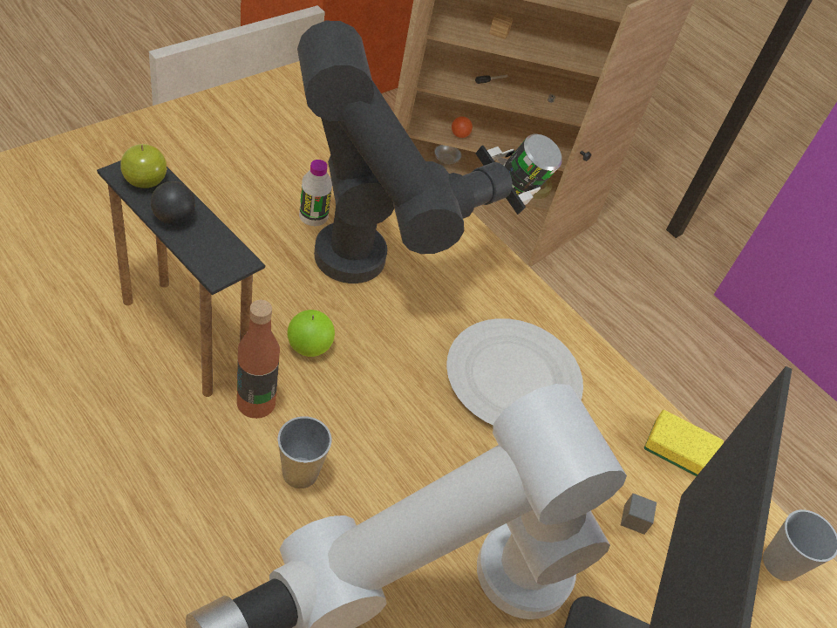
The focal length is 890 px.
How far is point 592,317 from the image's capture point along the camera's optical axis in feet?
8.91

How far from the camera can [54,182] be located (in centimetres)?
162.7

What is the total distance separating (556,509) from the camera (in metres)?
0.96

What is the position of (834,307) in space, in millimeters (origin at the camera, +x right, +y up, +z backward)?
(1181, 19, -2536)

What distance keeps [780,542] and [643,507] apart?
0.20m

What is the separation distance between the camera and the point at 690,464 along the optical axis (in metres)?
1.44

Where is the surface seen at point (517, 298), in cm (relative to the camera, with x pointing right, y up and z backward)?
(18.1, 2.8, -163.5)

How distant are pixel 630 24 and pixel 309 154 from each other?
0.92m

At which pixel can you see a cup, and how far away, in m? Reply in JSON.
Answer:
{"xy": [302, 447], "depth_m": 1.330}

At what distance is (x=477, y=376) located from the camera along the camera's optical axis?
1501 mm

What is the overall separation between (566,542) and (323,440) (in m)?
0.38

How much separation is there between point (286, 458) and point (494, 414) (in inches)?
14.52

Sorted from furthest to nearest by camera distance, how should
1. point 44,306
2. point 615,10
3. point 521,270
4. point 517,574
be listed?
point 615,10 > point 521,270 > point 44,306 > point 517,574

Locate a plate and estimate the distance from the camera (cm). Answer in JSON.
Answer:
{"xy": [506, 365], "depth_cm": 152.7}

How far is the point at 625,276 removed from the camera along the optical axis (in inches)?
112.38

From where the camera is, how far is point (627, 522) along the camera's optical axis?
1.36 m

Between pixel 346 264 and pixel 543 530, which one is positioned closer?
pixel 543 530

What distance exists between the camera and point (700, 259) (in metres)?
2.97

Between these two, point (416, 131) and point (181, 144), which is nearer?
point (181, 144)
